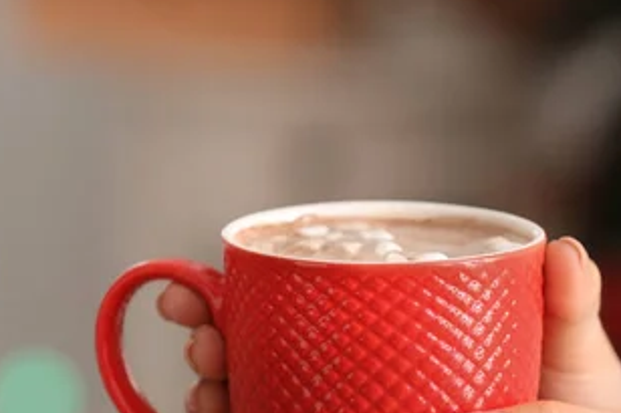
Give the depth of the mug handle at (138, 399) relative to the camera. 60.3 centimetres.
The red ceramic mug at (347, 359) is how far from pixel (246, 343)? ~3.3 centimetres
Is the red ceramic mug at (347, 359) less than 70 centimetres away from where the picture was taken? yep
